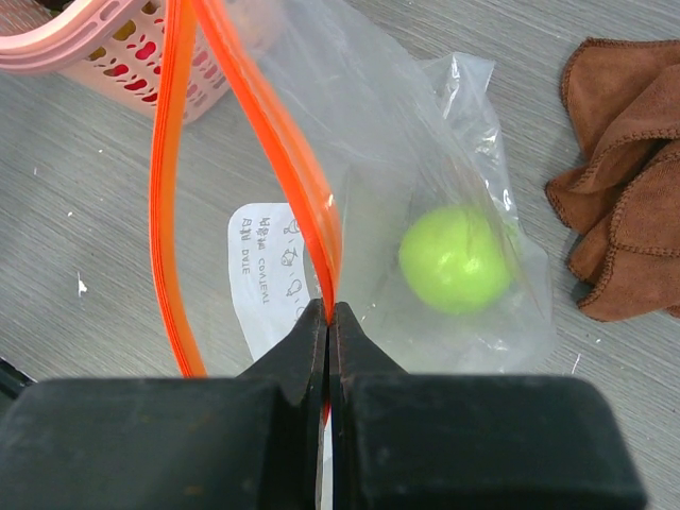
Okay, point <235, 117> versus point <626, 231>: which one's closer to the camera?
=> Point <626, 231>.
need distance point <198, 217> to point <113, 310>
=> 4.6 inches.
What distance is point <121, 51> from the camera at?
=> 9.2 inches.
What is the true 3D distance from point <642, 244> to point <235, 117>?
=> 13.2 inches.
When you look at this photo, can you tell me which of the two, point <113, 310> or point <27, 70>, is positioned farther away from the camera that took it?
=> Point <113, 310>.
